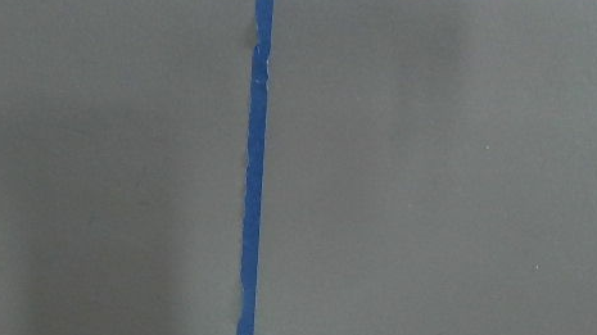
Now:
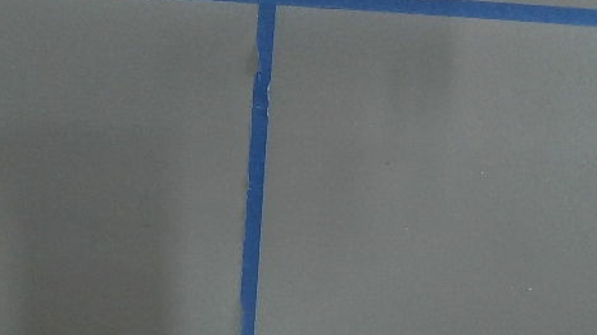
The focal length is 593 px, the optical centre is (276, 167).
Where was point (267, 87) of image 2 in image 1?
[267, 61]
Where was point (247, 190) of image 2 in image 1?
[246, 166]
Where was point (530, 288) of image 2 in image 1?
[538, 265]
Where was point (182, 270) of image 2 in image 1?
[181, 248]
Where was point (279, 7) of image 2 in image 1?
out of view
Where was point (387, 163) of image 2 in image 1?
[390, 138]
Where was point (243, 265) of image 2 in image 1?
[243, 242]
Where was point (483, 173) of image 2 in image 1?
[489, 148]
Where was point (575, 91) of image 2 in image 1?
[585, 62]
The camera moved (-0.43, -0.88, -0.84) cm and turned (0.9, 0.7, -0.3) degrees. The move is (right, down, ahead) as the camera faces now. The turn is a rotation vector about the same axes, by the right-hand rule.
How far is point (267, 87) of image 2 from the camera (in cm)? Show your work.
Same point in image 1: (267, 61)
Lens distortion: small
With the camera's turn undone = (267, 61) rotated by (-0.9, -0.7, 0.3) degrees = (260, 70)
Parallax in y = 70 - 87 = -17 px
Pixels from centre = 70 - 167 = -97 px
Depth = (focal length · move down - pixels from centre · move ahead) / parallax = (593 · (-0.88) - (-97) · (-0.84)) / (-17) = (-521.84 - 81.48) / (-17) = -603.32 / (-17) = 35.5 cm
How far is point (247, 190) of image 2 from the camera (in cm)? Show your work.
Same point in image 1: (246, 166)
Lens distortion: small
With the camera's turn undone = (246, 166) rotated by (-0.9, -0.7, 0.3) degrees = (239, 175)
Parallax in y = 175 - 190 = -15 px
Pixels from centre = 175 - 167 = 8 px
Depth = (focal length · move down - pixels from centre · move ahead) / parallax = (593 · (-0.88) - 8 · (-0.84)) / (-15) = (-521.84 - (-6.72)) / (-15) = -515.12 / (-15) = 34.3 cm
